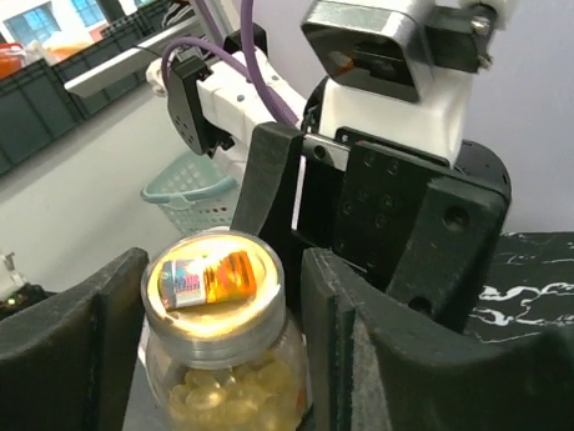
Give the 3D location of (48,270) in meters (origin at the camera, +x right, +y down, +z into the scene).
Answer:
(-1.108, 0.255, 2.205)

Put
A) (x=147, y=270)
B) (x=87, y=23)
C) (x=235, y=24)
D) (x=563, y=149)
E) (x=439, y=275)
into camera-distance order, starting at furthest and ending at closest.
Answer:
(x=87, y=23)
(x=235, y=24)
(x=563, y=149)
(x=439, y=275)
(x=147, y=270)

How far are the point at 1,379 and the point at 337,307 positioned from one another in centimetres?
6.3

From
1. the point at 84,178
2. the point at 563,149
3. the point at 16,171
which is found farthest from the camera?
the point at 84,178

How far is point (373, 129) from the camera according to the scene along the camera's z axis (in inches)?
7.91

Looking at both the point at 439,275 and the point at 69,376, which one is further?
the point at 439,275

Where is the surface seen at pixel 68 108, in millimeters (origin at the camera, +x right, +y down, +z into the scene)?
(-1062, -520, 2291)

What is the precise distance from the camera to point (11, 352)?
6.5 cm

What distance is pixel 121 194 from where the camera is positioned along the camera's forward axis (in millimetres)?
2561

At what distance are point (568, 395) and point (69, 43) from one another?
10.857 ft

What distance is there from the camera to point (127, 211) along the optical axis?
2.585 meters

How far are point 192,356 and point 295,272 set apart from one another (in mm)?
108

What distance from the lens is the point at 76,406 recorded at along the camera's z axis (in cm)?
8.3

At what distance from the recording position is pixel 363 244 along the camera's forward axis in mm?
202

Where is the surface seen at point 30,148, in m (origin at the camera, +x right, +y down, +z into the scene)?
(-1.153, -0.302, 2.115)

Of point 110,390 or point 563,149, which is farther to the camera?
point 563,149

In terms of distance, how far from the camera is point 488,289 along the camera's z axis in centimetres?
62.1

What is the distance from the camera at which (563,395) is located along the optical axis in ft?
0.127

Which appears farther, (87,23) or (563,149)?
(87,23)

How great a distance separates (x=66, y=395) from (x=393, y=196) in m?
0.138

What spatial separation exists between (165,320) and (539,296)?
560mm

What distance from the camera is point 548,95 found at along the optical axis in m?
0.594

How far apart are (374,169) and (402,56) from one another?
0.143 ft
